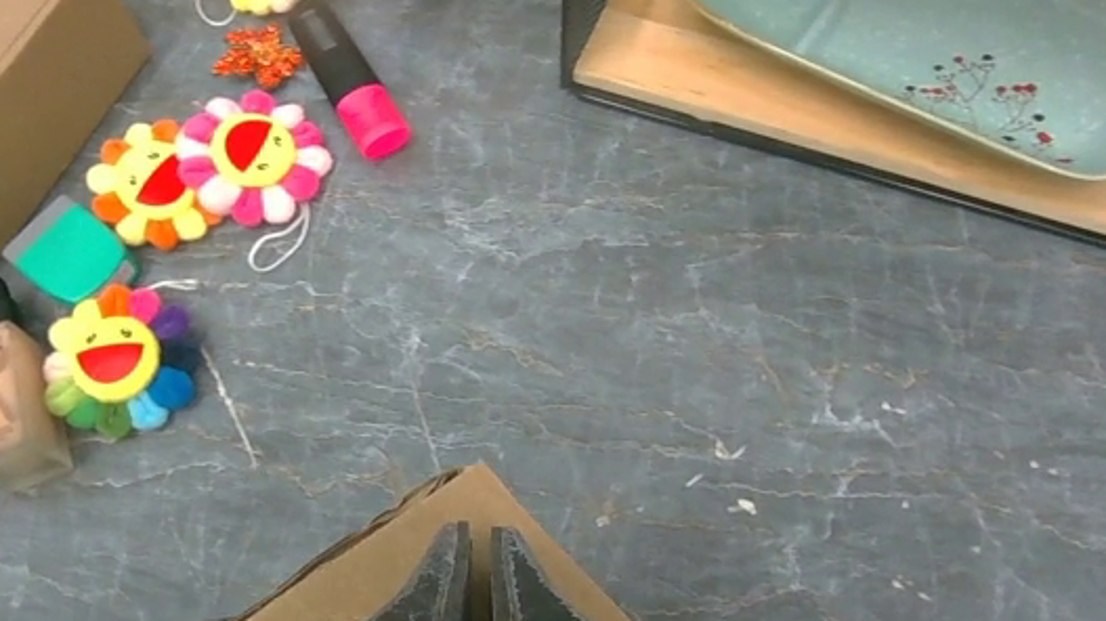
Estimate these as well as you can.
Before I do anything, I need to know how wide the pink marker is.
2.6 centimeters
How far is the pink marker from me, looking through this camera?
39.8 centimeters
